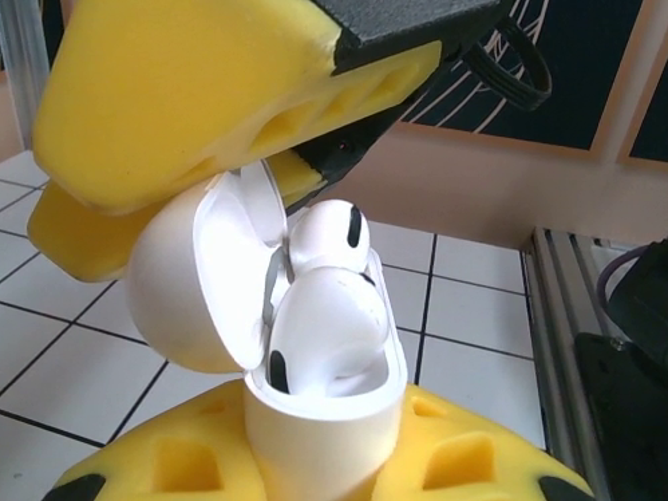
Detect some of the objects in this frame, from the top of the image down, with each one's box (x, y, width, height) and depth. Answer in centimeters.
white earbud: [289, 200, 80, 77]; 9.1 cm
white earbud: [268, 267, 120, 130]; 6.5 cm

